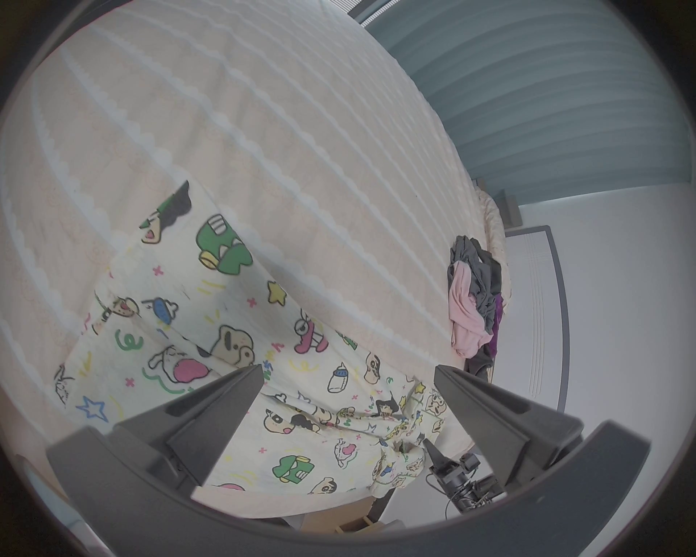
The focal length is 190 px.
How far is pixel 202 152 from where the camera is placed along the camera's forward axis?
0.427 feet

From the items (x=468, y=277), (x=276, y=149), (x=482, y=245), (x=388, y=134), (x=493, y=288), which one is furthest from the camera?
(x=482, y=245)

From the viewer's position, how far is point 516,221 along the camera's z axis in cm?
113.6

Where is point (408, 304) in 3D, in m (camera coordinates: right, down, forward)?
(0.107, 0.045, 0.321)

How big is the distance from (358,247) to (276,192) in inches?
4.90

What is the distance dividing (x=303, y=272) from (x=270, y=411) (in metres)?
0.142

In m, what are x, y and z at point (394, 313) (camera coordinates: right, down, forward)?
(0.075, 0.055, 0.293)

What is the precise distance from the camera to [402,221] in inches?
13.17

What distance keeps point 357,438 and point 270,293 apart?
0.670 ft

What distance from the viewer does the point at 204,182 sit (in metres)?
0.133

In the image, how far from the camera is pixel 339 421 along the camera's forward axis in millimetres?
168

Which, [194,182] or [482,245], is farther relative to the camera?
[482,245]

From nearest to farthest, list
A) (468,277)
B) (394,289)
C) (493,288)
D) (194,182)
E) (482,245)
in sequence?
(194,182) → (394,289) → (468,277) → (493,288) → (482,245)

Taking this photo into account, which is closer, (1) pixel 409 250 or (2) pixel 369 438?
(2) pixel 369 438

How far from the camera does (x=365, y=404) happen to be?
0.201 m

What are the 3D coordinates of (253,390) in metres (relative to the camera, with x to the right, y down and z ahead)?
(-0.050, 0.059, 0.084)

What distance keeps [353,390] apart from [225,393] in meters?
0.161

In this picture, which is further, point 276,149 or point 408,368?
point 408,368

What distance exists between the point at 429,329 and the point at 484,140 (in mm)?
1399

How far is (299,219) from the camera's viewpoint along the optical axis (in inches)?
7.79

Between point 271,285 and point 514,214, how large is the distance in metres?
1.811

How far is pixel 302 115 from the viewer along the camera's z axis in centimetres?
20.7

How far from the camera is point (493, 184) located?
1224 mm
